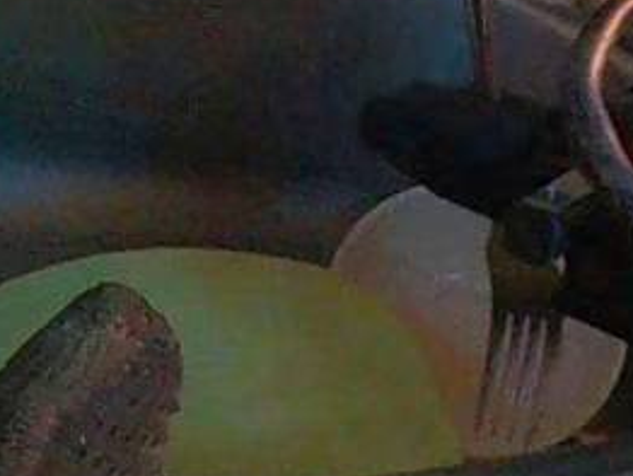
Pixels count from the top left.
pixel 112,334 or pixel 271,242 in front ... pixel 112,334
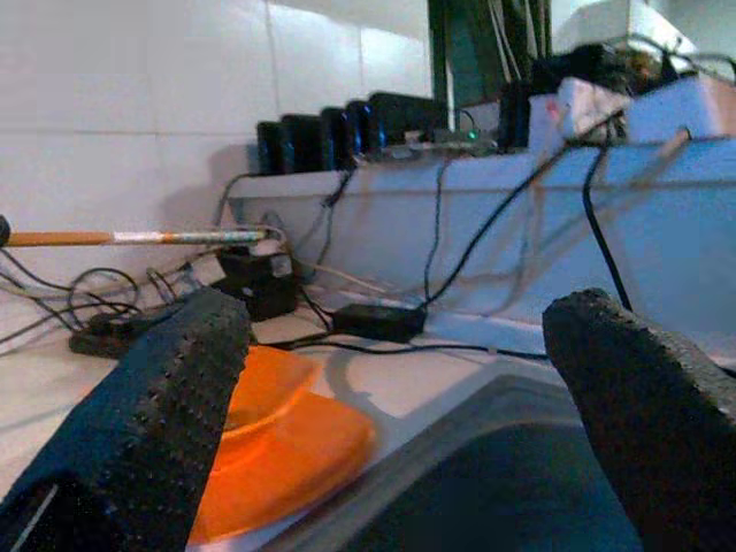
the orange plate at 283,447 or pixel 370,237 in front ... orange plate at 283,447
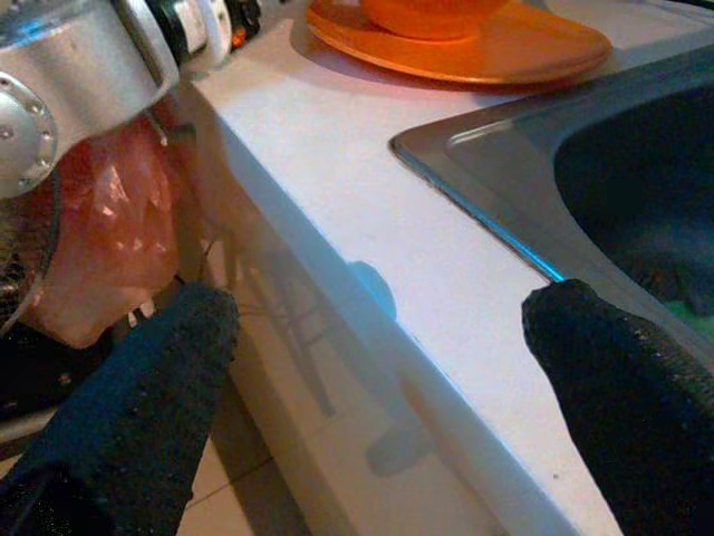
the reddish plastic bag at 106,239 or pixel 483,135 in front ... pixel 483,135
